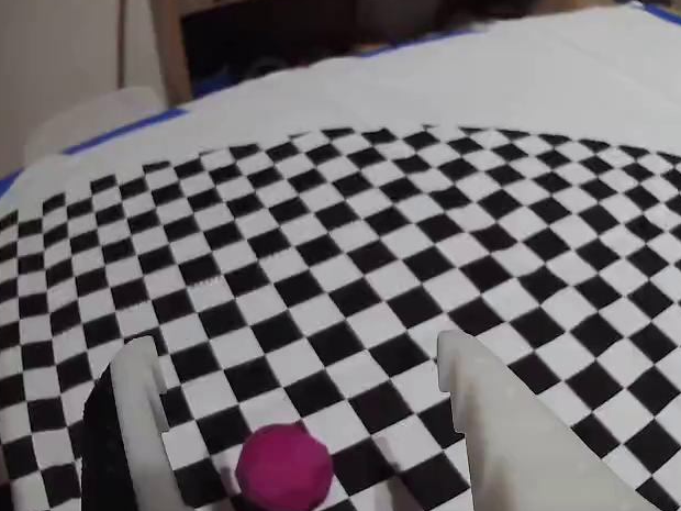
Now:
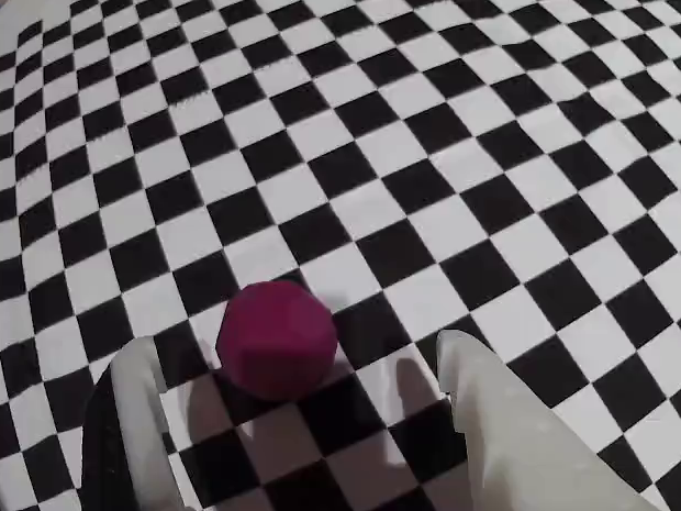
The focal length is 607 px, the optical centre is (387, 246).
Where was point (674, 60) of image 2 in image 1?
[625, 225]
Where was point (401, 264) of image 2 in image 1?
[385, 415]
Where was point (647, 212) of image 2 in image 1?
[596, 359]
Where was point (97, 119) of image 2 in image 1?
[124, 291]
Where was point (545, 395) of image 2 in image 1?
hidden
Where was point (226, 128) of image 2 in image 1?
[237, 308]
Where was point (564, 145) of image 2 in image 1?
[521, 313]
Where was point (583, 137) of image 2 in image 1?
[539, 304]
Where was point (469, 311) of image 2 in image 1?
[442, 449]
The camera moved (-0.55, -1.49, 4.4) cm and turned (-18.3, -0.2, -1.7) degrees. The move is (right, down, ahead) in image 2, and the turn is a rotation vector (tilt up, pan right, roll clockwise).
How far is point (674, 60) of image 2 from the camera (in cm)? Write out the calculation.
Same point in image 1: (625, 225)
Lens distortion: too large to triangulate
Depth ≈ 25.3 cm
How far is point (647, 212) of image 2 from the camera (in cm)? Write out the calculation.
Same point in image 1: (596, 359)
Lens distortion: too large to triangulate
Depth ≈ 20.6 cm
